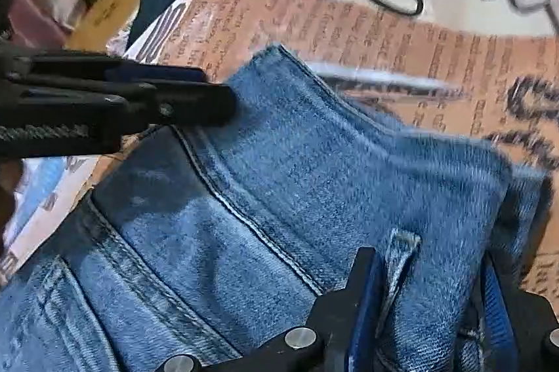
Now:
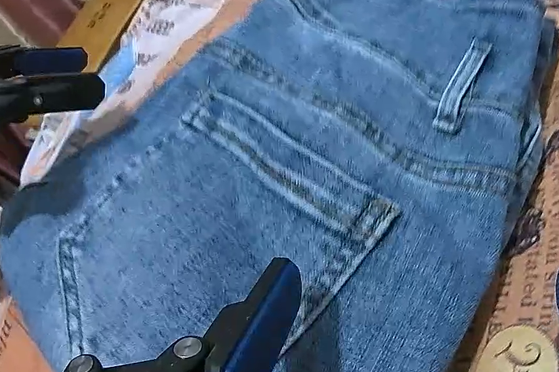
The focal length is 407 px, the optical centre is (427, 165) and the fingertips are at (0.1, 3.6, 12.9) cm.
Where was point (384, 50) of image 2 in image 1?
[280, 241]
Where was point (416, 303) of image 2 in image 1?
out of view
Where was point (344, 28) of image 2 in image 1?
[237, 194]
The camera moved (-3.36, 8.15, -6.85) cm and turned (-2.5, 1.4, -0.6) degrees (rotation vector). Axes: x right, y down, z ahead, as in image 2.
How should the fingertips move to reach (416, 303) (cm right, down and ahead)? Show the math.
Match in image 1: out of view, so can't triangulate
Depth ≈ 13.1 cm
Right of the camera ≈ -0.4 cm
Down from the camera ≈ 4.7 cm
From the fingertips = (right, down, depth) − fingertips = (-0.4, 4.7, 13.1) − (0.1, 3.6, 12.9) = (-0.5, 1.1, 0.2) cm
Between the fingers? maybe
